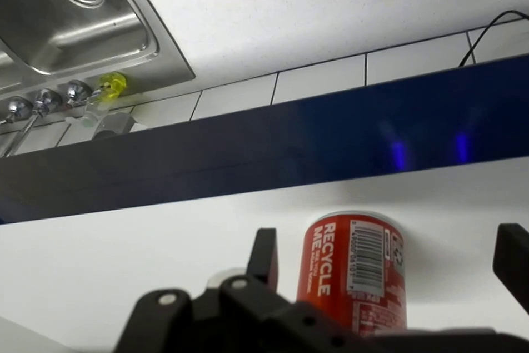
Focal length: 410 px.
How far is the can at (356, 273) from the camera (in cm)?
21.5
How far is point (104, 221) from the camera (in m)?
0.25
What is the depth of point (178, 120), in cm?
94.0
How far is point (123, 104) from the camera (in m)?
1.05
